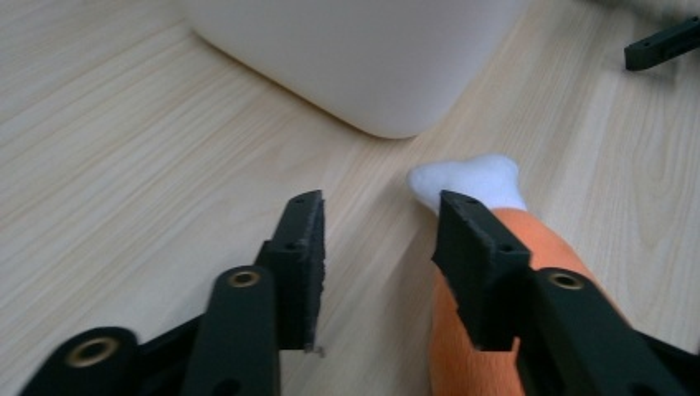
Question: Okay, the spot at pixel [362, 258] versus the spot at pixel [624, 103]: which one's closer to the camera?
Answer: spot at pixel [362, 258]

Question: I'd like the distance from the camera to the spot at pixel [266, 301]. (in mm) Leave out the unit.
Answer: 63

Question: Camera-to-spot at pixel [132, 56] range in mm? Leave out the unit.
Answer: 204

